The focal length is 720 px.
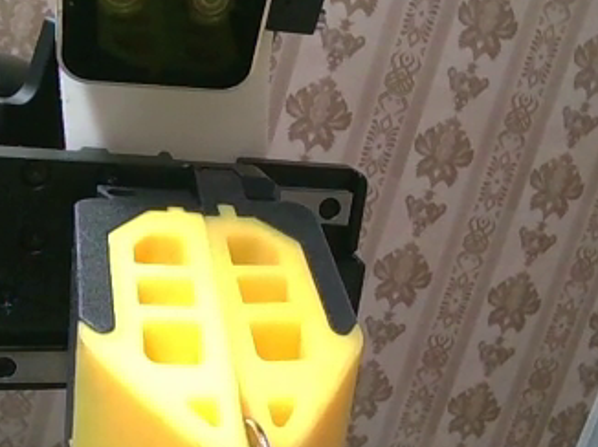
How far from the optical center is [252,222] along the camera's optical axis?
153 millimetres

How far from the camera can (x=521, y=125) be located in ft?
2.501

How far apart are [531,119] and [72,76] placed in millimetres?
676

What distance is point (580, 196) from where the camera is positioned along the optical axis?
802 mm

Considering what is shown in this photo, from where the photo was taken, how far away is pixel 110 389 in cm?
11.0

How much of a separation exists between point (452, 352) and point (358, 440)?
143 mm

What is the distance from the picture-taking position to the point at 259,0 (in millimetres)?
151

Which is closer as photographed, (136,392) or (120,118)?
(136,392)

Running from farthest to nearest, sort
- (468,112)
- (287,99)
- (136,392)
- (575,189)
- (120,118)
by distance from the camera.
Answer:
1. (575,189)
2. (468,112)
3. (287,99)
4. (120,118)
5. (136,392)

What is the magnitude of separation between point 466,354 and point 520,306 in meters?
0.080

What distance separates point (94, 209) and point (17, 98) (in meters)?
0.120

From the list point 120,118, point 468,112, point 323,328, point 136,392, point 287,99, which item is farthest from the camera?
point 468,112

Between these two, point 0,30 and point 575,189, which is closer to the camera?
point 0,30

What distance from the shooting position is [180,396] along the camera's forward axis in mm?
108

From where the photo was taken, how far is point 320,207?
0.193m

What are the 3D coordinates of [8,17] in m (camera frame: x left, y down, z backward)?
(0.249, -0.176, -0.599)

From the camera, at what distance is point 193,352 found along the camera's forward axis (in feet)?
0.401

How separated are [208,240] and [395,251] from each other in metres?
0.624

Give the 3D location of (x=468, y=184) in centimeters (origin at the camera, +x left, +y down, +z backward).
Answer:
(-17.6, -4.1, -76.1)

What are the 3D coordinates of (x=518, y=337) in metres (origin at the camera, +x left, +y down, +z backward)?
(-0.247, 0.130, -0.823)

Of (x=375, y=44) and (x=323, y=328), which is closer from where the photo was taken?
(x=323, y=328)

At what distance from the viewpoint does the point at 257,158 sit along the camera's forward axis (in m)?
0.185

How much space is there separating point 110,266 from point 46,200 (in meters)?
0.038
